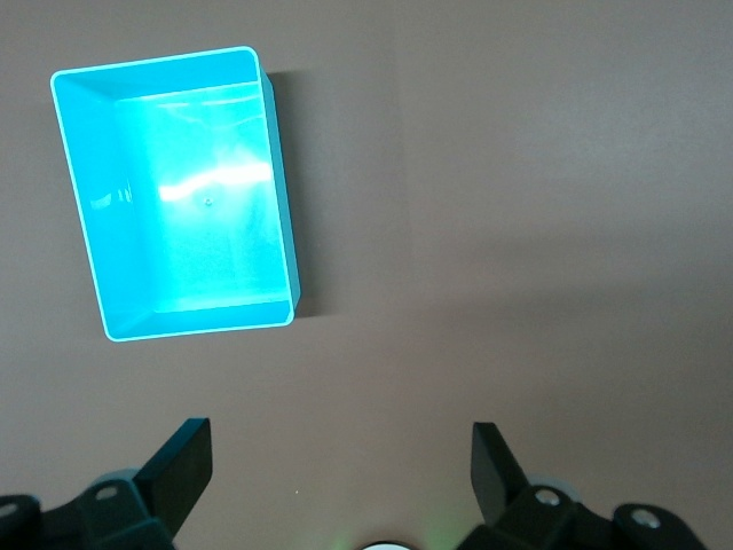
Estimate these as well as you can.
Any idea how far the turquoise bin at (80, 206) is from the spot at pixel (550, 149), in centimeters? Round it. ~60 centimeters
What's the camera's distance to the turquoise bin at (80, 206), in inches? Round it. ~21 inches
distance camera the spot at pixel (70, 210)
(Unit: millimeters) ~624 millimeters
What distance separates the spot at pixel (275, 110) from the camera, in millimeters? ~585 millimeters
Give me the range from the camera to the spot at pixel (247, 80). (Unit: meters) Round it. ~0.58 meters
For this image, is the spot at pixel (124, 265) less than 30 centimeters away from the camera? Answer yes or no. no
